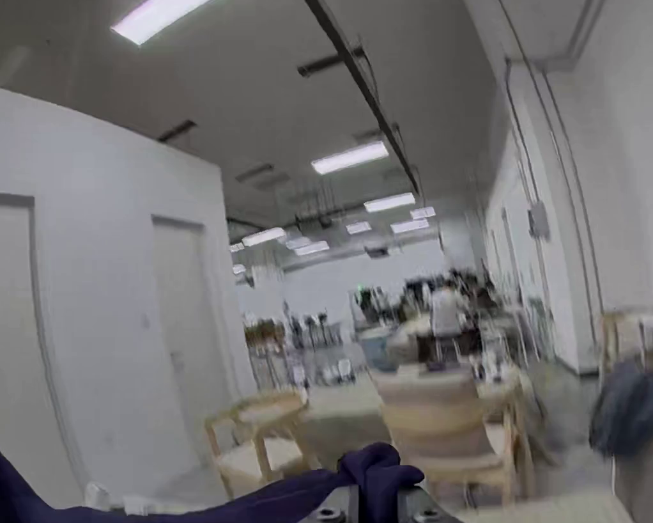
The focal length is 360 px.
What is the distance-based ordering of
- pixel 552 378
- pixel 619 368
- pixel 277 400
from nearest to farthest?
pixel 619 368
pixel 277 400
pixel 552 378

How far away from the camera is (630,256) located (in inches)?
102.32

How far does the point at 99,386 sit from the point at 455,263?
728.2cm

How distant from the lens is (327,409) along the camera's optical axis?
84.65 inches

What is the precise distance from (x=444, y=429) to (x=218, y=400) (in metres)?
2.96

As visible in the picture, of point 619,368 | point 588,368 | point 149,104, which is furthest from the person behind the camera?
point 149,104

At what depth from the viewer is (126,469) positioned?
85.98 inches

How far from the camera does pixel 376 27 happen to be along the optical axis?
5.11 metres

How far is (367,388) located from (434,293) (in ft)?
8.55

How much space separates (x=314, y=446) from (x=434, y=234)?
6.44 m

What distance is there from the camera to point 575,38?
2654mm

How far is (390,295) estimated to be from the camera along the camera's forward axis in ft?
26.26

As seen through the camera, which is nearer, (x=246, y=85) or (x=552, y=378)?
(x=552, y=378)

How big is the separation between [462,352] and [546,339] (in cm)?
120.2

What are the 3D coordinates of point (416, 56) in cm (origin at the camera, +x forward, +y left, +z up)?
(582.7, -144.3, 373.4)

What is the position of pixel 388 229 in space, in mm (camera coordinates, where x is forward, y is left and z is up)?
(8129, -1381, 730)

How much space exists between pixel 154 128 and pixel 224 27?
287.6 centimetres

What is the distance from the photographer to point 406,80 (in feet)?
21.46

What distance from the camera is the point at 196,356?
3.38 meters

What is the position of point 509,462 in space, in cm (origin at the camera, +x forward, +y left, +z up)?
(108.9, -67.8, -73.6)

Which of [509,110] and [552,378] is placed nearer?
[552,378]

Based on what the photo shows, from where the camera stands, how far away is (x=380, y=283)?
809.7 centimetres

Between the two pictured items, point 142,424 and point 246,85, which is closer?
point 142,424
